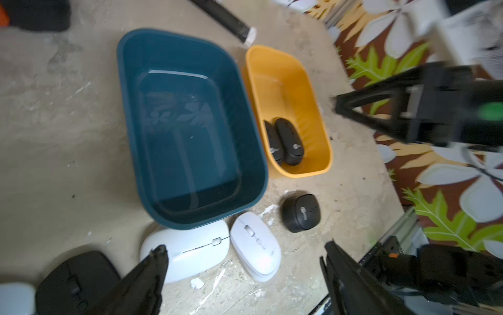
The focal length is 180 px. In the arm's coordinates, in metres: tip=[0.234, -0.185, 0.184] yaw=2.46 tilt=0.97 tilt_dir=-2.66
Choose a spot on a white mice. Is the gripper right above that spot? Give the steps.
White mice: pixel (188, 253)
Spot straight below the gripper: (189, 242)
Offset right in the picture ≈ 0.000 m
Offset up in the picture ≈ -0.011 m
Picture right, in the arm's axes = (cos(yaw), sin(yaw)) = (cos(2.46), sin(2.46)) = (-0.777, 0.630)
Picture up, in the arm's axes = (-sin(yaw), cos(yaw)) = (-0.630, -0.777)
Move = offset right · picture right + offset up · picture up = 0.000 · (-0.777, 0.630) + (-0.011) · (-0.630, -0.777) = (0.007, 0.009) m
Target = tip + move = (0.234, -0.185) + (0.007, 0.009) = (0.241, -0.176) m
Length of the move = √(0.007² + 0.009²) = 0.011 m
Lined up (within 0.02 m)? 0.011 < 0.02, so yes
